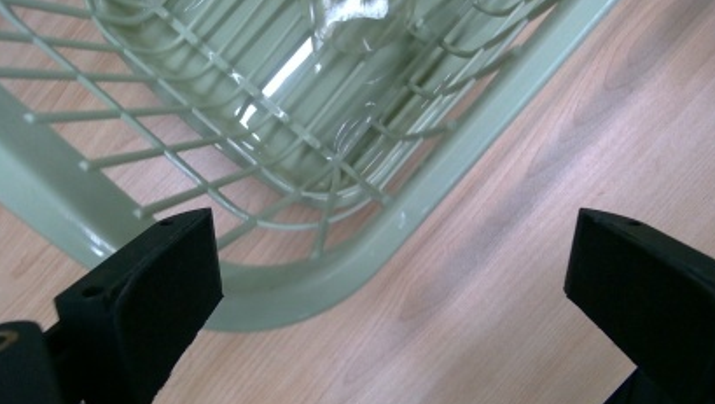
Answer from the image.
As for the point at (249, 41) and the point at (443, 174), the farther away is the point at (249, 41).
As for the point at (65, 198) and the point at (359, 359), the farther away is the point at (359, 359).
As for the point at (158, 364) and the point at (513, 320), the farther away is the point at (513, 320).
The z-distance from the camera to the point at (360, 312) is 10.2 inches.
The Euclidean distance from the point at (443, 174) to the point at (249, 41) measures 7.2 inches.
